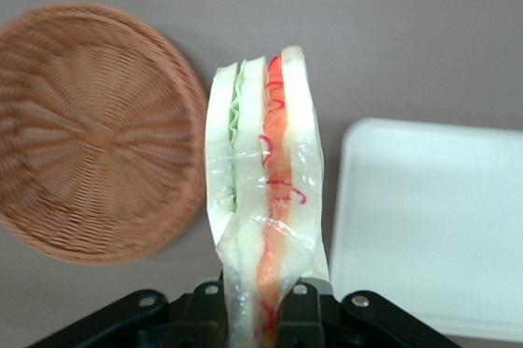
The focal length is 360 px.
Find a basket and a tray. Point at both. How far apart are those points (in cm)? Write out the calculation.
Basket: pixel (87, 131), depth: about 43.8 cm
Tray: pixel (468, 224), depth: about 44.8 cm
Offset across the image: about 48.4 cm
Depth offset = 44.8 - 43.8 = 1.0 cm
Distance = sqrt(offset across the image^2 + depth offset^2) = sqrt(48.4^2 + 1.0^2) = 48.4 cm
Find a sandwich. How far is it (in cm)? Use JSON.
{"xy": [264, 197], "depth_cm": 13.4}
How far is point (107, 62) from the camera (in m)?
0.424
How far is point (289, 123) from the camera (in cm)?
14.9
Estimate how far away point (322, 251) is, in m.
0.138
